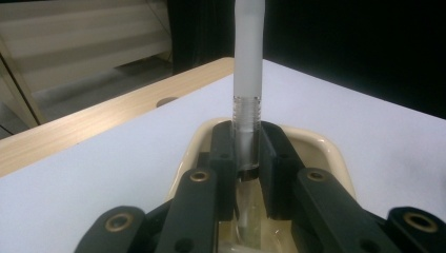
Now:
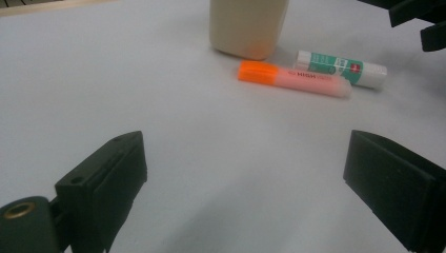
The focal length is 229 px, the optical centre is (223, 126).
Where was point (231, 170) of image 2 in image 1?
out of view
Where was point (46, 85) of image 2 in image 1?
out of view
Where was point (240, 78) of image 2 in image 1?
out of view
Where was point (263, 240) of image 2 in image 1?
out of view
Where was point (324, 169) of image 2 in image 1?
out of view
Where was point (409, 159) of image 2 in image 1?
on the gripper
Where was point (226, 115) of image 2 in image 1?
out of view
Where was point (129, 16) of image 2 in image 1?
[41, 209]
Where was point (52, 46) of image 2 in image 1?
out of view
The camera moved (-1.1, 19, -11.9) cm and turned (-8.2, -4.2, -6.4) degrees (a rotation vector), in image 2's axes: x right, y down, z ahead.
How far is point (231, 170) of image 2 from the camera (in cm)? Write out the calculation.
In image 1: out of view, so can't triangulate
Estimated depth ≈ 16.9 cm
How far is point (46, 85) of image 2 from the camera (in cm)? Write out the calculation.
In image 1: out of view, so can't triangulate
Estimated depth ≈ 21.6 cm
